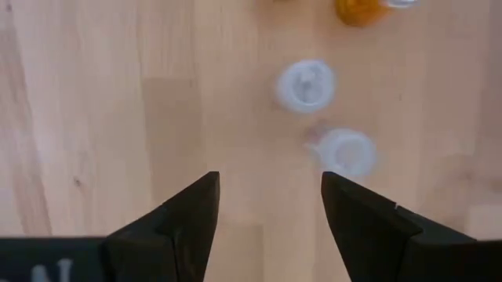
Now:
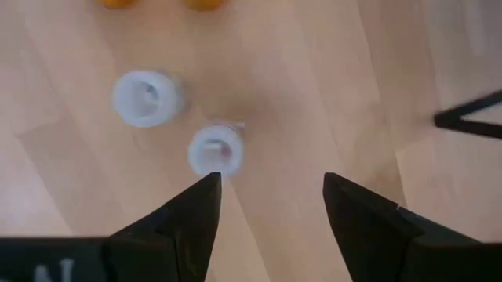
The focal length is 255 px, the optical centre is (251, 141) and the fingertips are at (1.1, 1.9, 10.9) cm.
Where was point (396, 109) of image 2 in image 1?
[483, 168]
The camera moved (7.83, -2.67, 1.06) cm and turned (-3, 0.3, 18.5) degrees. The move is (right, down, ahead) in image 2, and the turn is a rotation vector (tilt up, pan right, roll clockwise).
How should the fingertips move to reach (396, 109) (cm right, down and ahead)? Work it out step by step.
Match in image 1: (483, 168)
Lens distortion: small
With the camera's turn undone = (483, 168) rotated by (3, -0.3, -18.5) degrees = (476, 80)
Parallax in x = 476 - 396 = 80 px
Pixels from centre = 476 - 251 = 225 px
Depth = (focal length * move right - pixels from centre * move ahead) / parallax = (255 * 7.83 - 225 * 1.06) / 80 = (1996.65 - 238.5) / 80 = 1758.15 / 80 = 22.0 cm
Right of the camera = (x - centre x) * depth / focal length = (396 - 251) * 22.0 / 255 = 12.5 cm
Down from the camera = (y - centre y) * depth / focal length = (109 - 141) * 22.0 / 255 = -2.8 cm
Offset = (right, down, depth) - fingertips = (12.5, -2.8, 22.0) - (1.1, 1.9, 10.9) = (11.4, -4.7, 11.1) cm
Between the fingers? no
